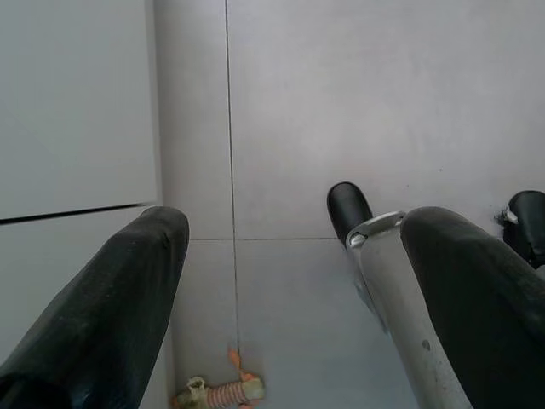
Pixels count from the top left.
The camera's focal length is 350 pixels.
[INFO] 3D distance between the surface at (x=362, y=98) and the surface at (x=282, y=340): 483 mm
[INFO] the surface at (x=511, y=188) distance from viewpoint: 597 mm
[INFO] lens-to-surface at (x=530, y=90) distance: 582 mm
[INFO] the surface at (x=530, y=90) to the surface at (x=322, y=250) straight line: 447 mm
